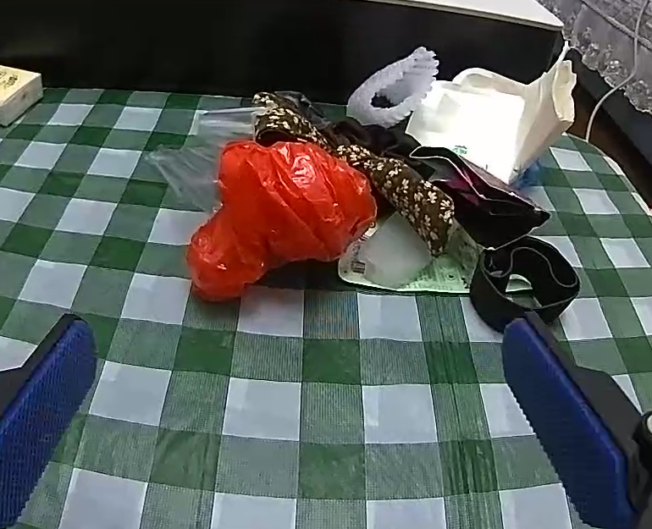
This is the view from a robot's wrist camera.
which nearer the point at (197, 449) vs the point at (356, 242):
point at (197, 449)
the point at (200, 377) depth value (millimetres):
232
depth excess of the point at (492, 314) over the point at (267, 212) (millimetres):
35
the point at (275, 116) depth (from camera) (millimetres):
275
